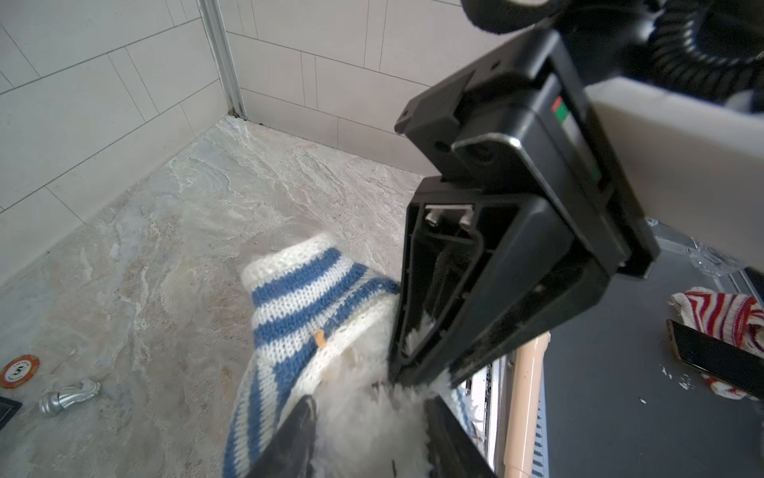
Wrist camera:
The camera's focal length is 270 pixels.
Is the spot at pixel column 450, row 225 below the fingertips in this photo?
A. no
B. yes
A.
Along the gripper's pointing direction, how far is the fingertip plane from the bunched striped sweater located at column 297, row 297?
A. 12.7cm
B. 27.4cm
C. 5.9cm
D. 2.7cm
D.
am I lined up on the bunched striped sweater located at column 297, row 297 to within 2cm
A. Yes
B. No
B.
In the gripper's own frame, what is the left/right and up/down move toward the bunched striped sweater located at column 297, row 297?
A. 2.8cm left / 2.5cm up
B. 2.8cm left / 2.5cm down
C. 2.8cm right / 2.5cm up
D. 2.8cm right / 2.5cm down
A.
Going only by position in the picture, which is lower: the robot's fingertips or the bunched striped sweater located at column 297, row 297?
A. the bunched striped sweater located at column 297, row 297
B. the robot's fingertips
B.
